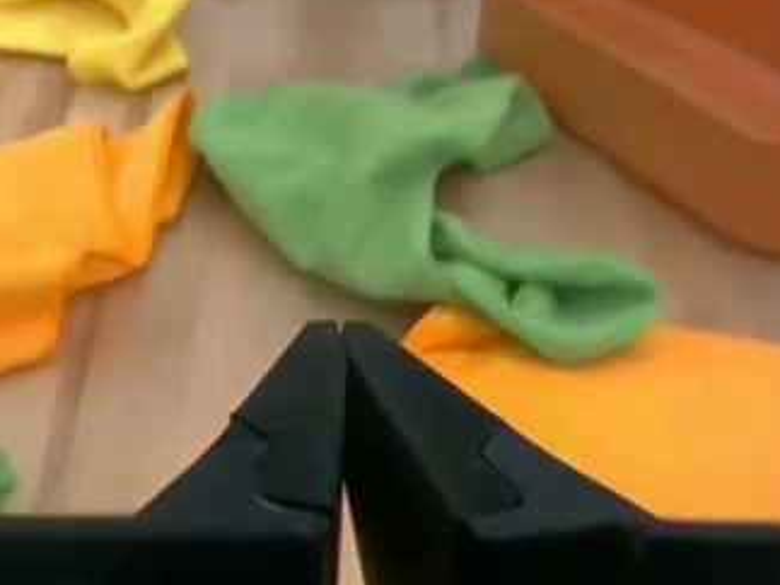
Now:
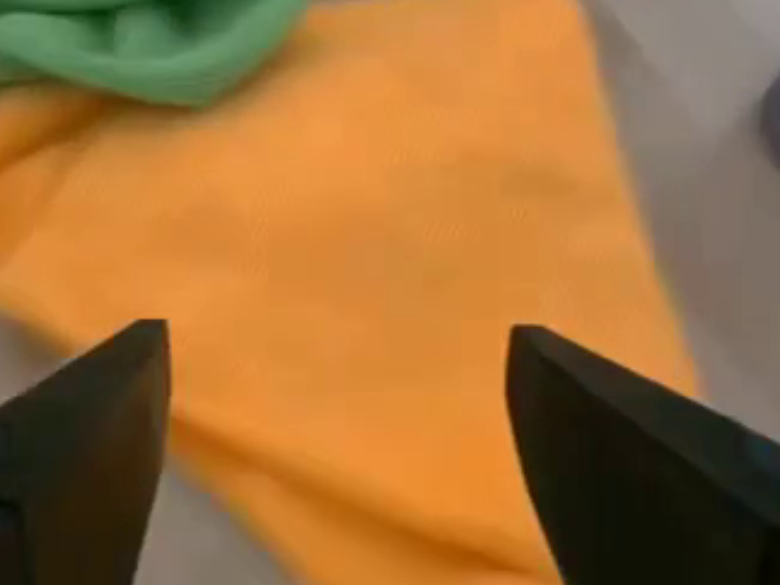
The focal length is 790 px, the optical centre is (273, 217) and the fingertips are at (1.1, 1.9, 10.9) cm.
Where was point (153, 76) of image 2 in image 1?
[543, 334]
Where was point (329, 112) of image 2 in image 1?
[654, 402]
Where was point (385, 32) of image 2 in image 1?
[705, 360]
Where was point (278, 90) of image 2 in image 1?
[619, 372]
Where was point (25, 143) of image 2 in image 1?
[446, 342]
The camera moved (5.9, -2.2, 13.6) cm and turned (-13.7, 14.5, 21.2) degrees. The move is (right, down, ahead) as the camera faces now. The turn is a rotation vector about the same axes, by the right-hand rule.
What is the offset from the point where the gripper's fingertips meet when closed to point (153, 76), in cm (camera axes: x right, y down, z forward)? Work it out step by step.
Match in image 1: (543, 334)
Lens distortion: small
Corrected for the turn = (543, 334) rotated by (13.7, -14.5, -21.2) degrees = (326, 81)
Shift in x = 326 - 153 = 173 px
Pixels from centre = 326 - 273 = 53 px
Depth = (focal length * move right - pixels from centre * move ahead) / shift = (790 * 5.9 - 53 * 13.6) / 173 = (4661 - 720.8) / 173 = 3940.2 / 173 = 22.8 cm
Right of the camera = (x - centre x) * depth / focal length = (153 - 273) * 22.8 / 790 = -3.5 cm
Down from the camera = (y - centre y) * depth / focal length = (76 - 217) * 22.8 / 790 = -4.1 cm
From the fingertips = (right, down, depth) - fingertips = (-3.5, -4.1, 22.8) - (1.1, 1.9, 10.9) = (-4.6, -6.0, 11.9) cm
Would the fingertips close on that exact spot? no
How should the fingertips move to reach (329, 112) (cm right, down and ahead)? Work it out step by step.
Match in image 1: (654, 402)
Lens distortion: small
Corrected for the turn = (654, 402) rotated by (13.7, -14.5, -21.2) degrees = (435, 105)
Shift in x = 435 - 329 = 106 px
Pixels from centre = 435 - 273 = 162 px
Depth = (focal length * move right - pixels from centre * move ahead) / shift = (790 * 5.9 - 162 * 13.6) / 106 = (4661 - 2203.2) / 106 = 2457.8 / 106 = 23.2 cm
Right of the camera = (x - centre x) * depth / focal length = (329 - 273) * 23.2 / 790 = 1.6 cm
Down from the camera = (y - centre y) * depth / focal length = (112 - 217) * 23.2 / 790 = -3.1 cm
From the fingertips = (right, down, depth) - fingertips = (1.6, -3.1, 23.2) - (1.1, 1.9, 10.9) = (0.5, -5.0, 12.3) cm
Would the fingertips close on that exact spot? no
